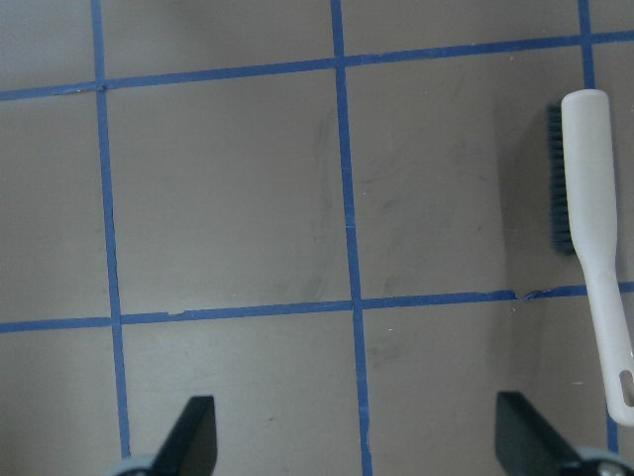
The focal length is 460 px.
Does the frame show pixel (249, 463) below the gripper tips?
yes
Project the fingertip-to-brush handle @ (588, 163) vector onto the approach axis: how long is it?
23.8 cm
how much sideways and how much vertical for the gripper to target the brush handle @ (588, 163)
21.7 cm to the right; 10.1 cm up
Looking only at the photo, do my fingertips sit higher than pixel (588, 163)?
no
